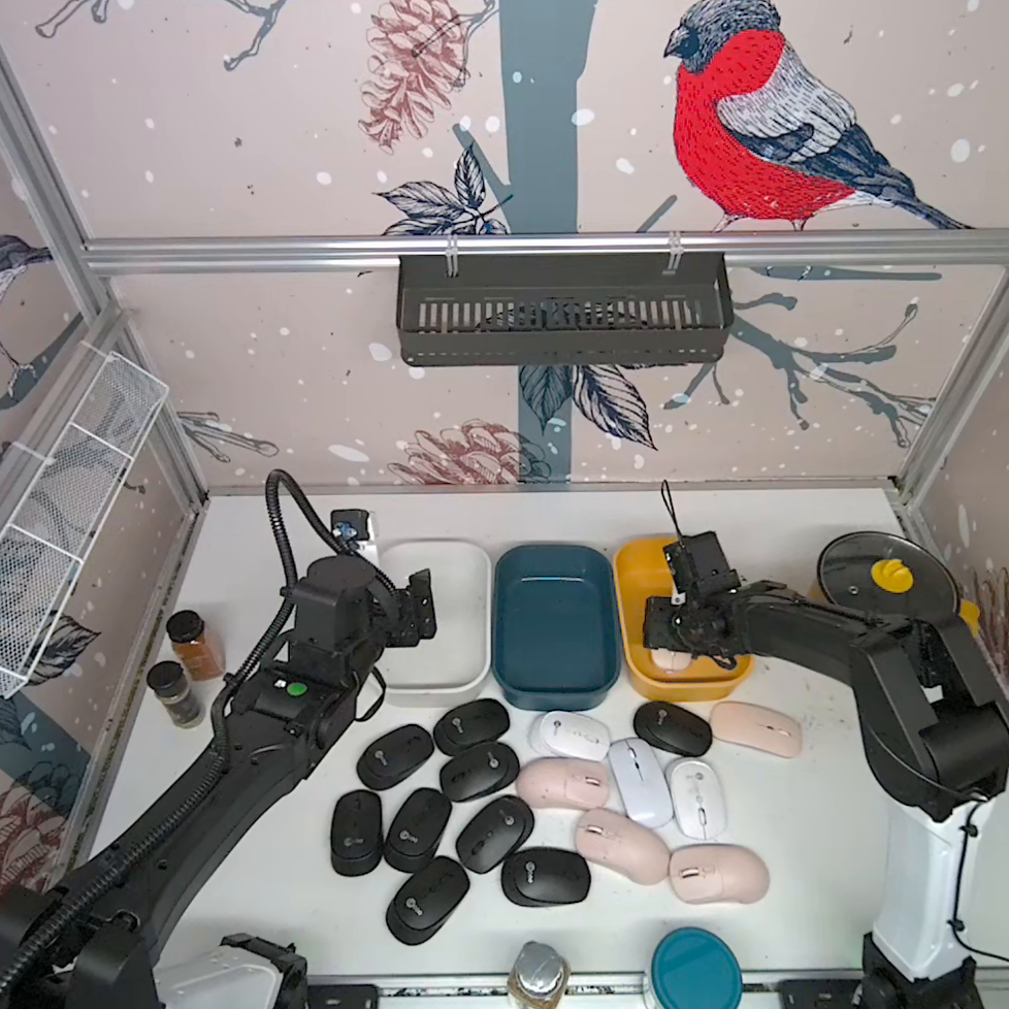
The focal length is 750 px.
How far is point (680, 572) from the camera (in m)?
0.855
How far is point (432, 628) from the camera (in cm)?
76.9
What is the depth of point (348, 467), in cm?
124.6
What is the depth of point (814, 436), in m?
1.212
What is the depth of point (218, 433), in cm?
120.0
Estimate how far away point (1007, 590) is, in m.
1.025
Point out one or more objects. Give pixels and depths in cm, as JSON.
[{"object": "black mouse", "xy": [420, 816], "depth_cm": 87.0}, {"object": "brown spice jar", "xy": [199, 651], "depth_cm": 96.7}, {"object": "black mouse top", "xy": [472, 724], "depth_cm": 94.0}, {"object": "teal storage box", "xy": [555, 610], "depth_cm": 107.6}, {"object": "black mouse near boxes", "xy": [660, 724], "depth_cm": 92.8}, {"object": "black mouse", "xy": [482, 770], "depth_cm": 89.6}]
